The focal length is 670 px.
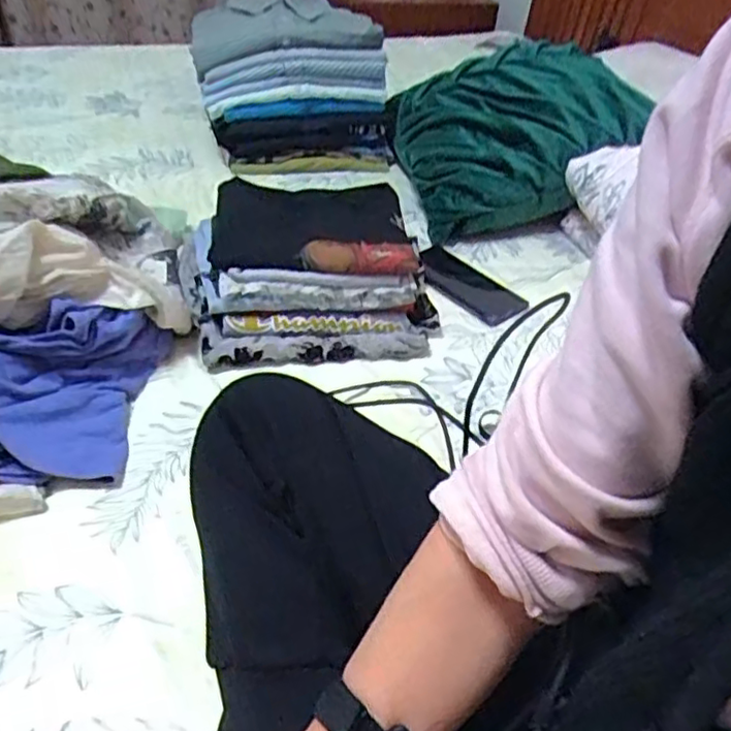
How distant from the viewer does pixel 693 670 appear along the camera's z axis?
0.23 metres

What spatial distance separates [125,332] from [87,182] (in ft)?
0.65

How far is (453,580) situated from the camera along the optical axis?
1.176ft

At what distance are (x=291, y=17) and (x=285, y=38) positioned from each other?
0.208 ft

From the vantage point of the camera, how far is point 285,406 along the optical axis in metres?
0.50

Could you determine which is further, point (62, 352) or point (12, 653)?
point (62, 352)

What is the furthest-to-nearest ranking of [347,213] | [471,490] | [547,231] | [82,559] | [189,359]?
[547,231] → [347,213] → [189,359] → [82,559] → [471,490]

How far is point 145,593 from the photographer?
1.711 ft

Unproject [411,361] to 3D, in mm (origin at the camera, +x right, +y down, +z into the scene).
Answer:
(53, -4, 777)

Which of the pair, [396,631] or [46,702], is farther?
[46,702]

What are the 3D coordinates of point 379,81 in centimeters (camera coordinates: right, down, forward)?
(2.4, -49.8, 118.4)

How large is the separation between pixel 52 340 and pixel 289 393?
0.27 meters

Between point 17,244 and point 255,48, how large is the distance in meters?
0.67

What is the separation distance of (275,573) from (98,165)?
90.7 centimetres

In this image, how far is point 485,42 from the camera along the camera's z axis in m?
2.09

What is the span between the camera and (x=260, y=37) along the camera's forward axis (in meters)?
1.13

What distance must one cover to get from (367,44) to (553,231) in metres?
0.47

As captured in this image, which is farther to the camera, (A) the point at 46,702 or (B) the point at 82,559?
(B) the point at 82,559

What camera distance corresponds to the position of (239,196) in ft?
2.87

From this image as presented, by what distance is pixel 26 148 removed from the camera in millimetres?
1219

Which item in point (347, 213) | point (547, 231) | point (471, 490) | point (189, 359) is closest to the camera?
point (471, 490)

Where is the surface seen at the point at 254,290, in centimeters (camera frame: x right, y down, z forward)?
(-12.2, -8.2, 74.0)

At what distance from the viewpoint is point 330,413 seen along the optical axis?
514 mm
